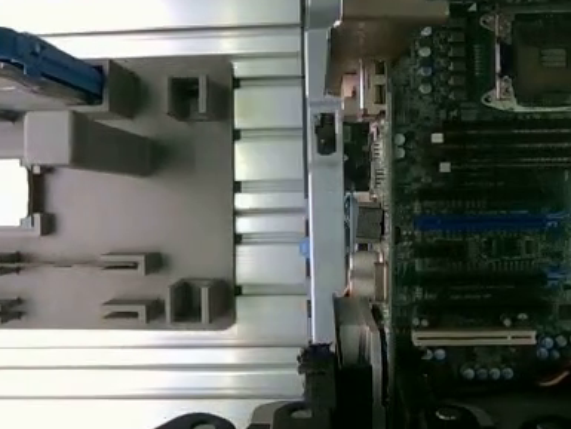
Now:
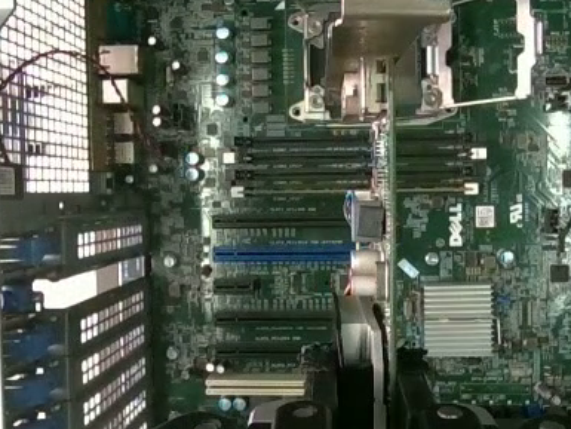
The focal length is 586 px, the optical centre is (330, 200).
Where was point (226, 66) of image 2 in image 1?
[429, 59]
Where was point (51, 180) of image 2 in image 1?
hidden
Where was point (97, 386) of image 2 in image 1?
hidden
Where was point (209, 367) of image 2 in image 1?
[415, 321]
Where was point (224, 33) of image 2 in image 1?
[427, 31]
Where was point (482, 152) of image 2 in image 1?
out of view
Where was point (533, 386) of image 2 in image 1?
out of view
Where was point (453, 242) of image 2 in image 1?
out of view
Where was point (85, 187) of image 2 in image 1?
hidden
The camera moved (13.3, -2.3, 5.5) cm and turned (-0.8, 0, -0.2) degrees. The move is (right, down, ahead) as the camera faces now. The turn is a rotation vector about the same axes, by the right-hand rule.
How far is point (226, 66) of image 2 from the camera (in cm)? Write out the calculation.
Same point in image 1: (429, 59)
Lens distortion: small
Corrected for the turn = (429, 59) rotated by (0.8, 0, 0.2) degrees = (430, 51)
Shift in x = 430 - 226 = 204 px
Pixels from centre = 430 - 330 = 100 px
Depth = (focal length * move right - pixels from centre * move ahead) / shift = (586 * 13.3 - 100 * 5.5) / 204 = (7793.8 - 550) / 204 = 7243.8 / 204 = 35.5 cm
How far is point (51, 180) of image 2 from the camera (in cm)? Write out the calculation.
Same point in image 1: hidden, so can't triangulate
Estimated depth: about 28.5 cm
